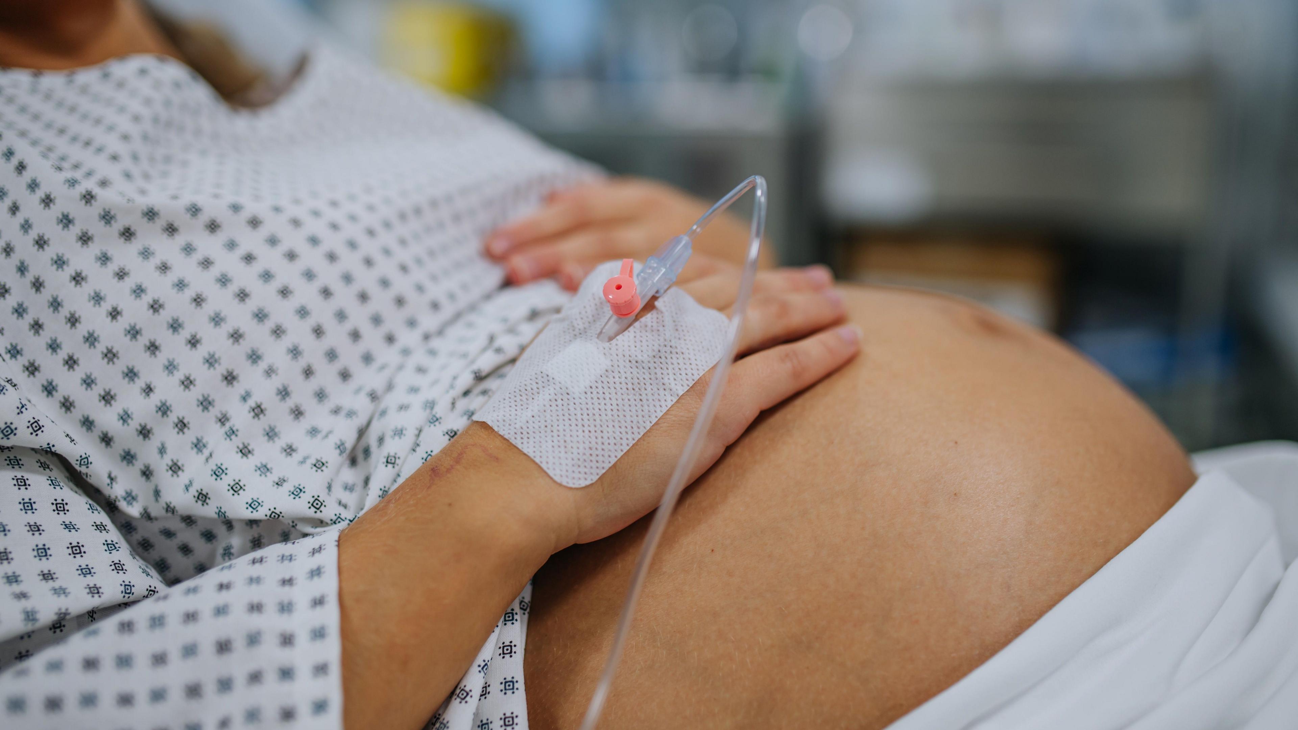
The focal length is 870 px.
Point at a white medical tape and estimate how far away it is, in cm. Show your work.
Pixel: (601, 381)
Edges: (510, 441), (715, 311)
Size in the image = sqrt((715 - 510)^2 + (441 - 311)^2) = 243 px
Physical size ≈ 8.0 cm
Depth = focal length * physical size / size in the image = 870 * 8.0 / 243 = 28.6 cm
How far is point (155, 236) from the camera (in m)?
0.307
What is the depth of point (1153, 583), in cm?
28.8
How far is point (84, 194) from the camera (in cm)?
30.0
